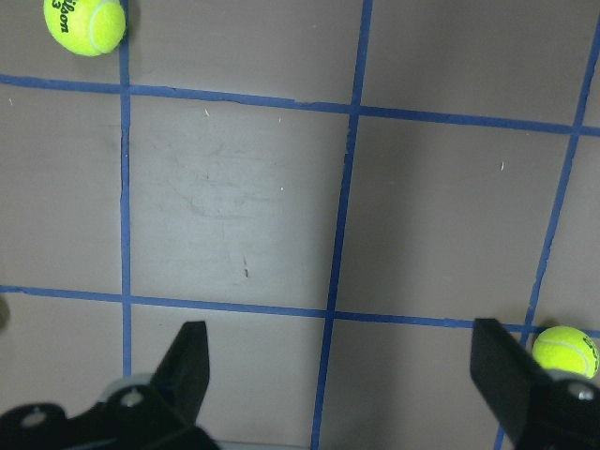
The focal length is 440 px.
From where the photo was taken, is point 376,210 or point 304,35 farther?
point 376,210

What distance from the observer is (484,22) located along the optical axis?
17.31 inches

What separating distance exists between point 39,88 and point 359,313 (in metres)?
0.42

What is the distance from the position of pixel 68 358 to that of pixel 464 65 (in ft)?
1.85

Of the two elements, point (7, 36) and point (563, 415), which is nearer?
point (563, 415)

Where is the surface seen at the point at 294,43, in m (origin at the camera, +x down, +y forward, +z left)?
(-0.181, 0.443, 0.013)

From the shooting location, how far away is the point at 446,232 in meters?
0.50

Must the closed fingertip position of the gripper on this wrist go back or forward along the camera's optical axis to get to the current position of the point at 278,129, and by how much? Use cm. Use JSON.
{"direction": "forward", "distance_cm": 30.6}

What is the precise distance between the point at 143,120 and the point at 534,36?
41.1 centimetres

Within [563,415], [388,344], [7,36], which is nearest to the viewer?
[563,415]

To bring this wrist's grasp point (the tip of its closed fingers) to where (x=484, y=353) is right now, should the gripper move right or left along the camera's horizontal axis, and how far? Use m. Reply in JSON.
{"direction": "right", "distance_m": 0.042}

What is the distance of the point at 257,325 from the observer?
0.53 meters

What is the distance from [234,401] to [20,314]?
10.91 inches

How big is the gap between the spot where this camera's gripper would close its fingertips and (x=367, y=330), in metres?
0.39

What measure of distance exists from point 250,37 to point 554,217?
1.264 ft

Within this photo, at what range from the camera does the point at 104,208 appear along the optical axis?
48.5 centimetres

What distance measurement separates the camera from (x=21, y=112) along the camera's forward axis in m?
0.46

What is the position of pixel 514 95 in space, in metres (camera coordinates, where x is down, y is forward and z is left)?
(-0.134, 0.459, -0.216)

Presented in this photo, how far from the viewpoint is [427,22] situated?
439 millimetres

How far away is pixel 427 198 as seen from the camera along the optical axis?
48.7cm

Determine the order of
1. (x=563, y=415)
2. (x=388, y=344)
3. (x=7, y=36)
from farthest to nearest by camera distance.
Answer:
(x=388, y=344) → (x=7, y=36) → (x=563, y=415)

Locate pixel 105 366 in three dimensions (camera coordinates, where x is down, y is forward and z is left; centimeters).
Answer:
(17.5, 53.7, 24.8)

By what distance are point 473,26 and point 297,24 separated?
17.7cm

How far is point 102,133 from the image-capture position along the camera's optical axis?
0.46 m

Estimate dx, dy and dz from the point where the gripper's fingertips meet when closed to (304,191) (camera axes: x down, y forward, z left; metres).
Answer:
(-0.073, 0.324, 0.015)

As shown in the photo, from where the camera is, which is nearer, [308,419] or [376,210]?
[376,210]

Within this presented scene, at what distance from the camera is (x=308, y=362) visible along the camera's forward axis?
54.0 centimetres
